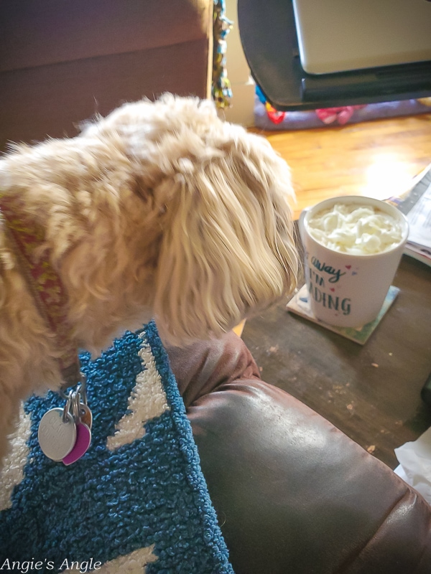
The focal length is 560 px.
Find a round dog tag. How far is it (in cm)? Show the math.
Location: (57, 434)
Opposite edges: (56, 460), (57, 408)
Apparent span = √((57 − 56)² + (460 − 408)²) = 52 px
True span ≈ 3.4 cm
Distance from the camera = focal length × true span / apparent span = 560 × 3.4 / 52 = 36.6 cm
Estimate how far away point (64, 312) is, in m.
0.31
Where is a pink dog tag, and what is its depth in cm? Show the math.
Location: (79, 444)
Opposite edges: (67, 466), (87, 426)
Apparent span = √((87 − 67)² + (466 − 426)²) = 45 px
True span ≈ 2.8 cm
Distance from the camera = focal length × true span / apparent span = 560 × 2.8 / 45 = 34.8 cm
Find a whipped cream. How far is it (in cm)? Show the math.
Location: (355, 229)
Opposite edges: (308, 224), (401, 234)
Apparent span = √((401 − 308)² + (234 − 224)²) = 94 px
True span ≈ 7.7 cm
Distance from the camera = focal length × true span / apparent span = 560 × 7.7 / 94 = 45.9 cm
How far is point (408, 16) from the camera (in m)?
0.35
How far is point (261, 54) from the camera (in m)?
0.38
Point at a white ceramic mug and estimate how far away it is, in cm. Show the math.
Location: (348, 272)
Opposite edges: (340, 325), (359, 197)
Apparent span = √((359 − 340)² + (325 − 197)²) = 129 px
True span ≈ 10.7 cm
Distance from the camera = focal length × true span / apparent span = 560 × 10.7 / 129 = 46.4 cm
